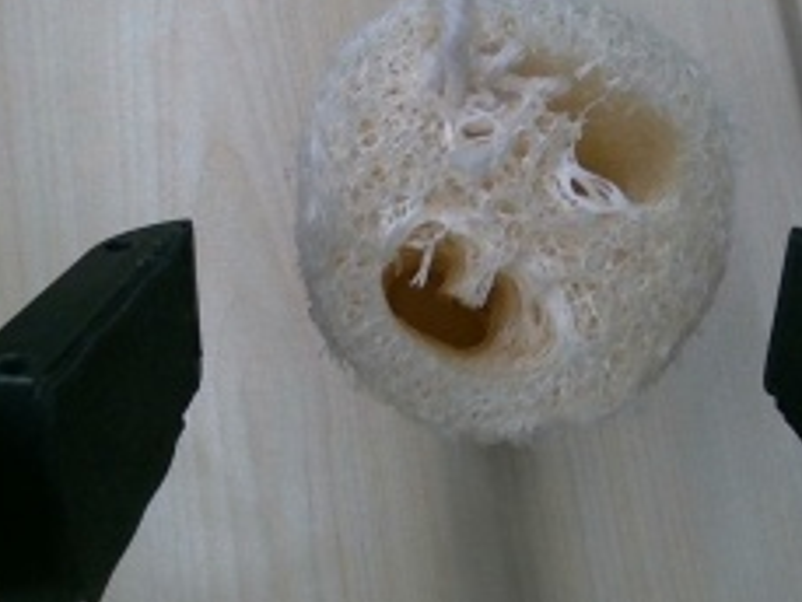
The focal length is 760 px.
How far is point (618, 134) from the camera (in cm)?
10.1
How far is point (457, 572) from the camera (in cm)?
17.1
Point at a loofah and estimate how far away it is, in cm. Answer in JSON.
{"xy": [516, 208], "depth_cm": 10.0}
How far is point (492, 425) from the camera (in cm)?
10.1
